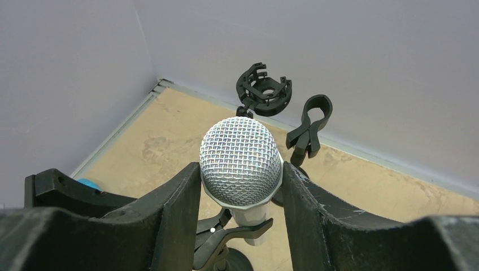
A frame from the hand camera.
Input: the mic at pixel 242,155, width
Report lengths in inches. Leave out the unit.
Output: 2
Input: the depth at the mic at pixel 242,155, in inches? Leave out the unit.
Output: 5
